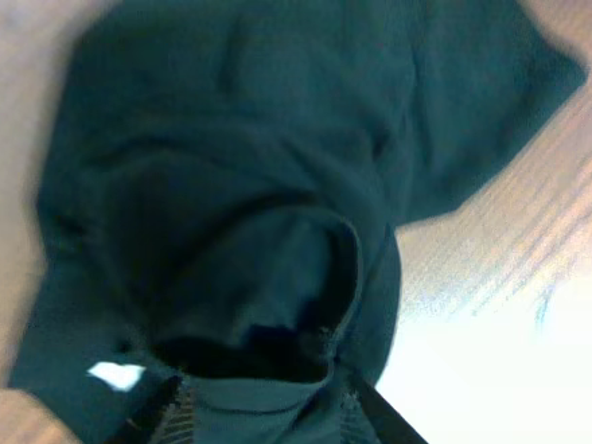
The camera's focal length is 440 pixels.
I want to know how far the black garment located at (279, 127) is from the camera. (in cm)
Around 25.2 centimetres.
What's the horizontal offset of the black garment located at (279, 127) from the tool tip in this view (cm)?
1.3 centimetres to the right.
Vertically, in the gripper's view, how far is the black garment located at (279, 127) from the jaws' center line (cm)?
2.1 centimetres up.
